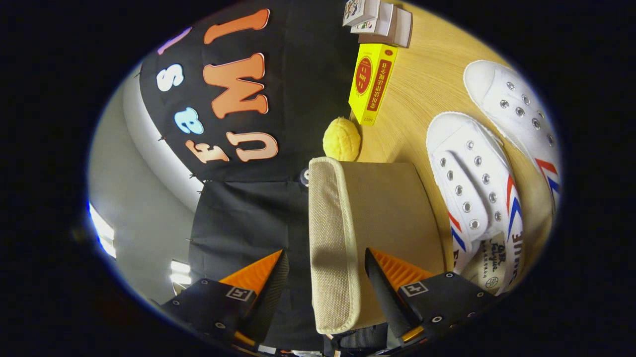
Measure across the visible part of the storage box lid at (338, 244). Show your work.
True size ≈ 4.2 cm
Edges: (309, 246), (356, 244)
Size in pixels = √((356 - 309)² + (246 - 244)²) = 47 px
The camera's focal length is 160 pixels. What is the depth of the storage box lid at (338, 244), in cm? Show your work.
Distance from the camera = focal length · true size / size in pixels = 160 · 4.2 / 47 = 14.3 cm
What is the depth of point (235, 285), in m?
0.071
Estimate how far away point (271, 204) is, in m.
1.186
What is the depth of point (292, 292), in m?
0.780
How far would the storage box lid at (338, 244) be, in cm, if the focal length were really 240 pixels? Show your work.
Distance from the camera = focal length · true size / size in pixels = 240 · 4.2 / 47 = 21.4 cm
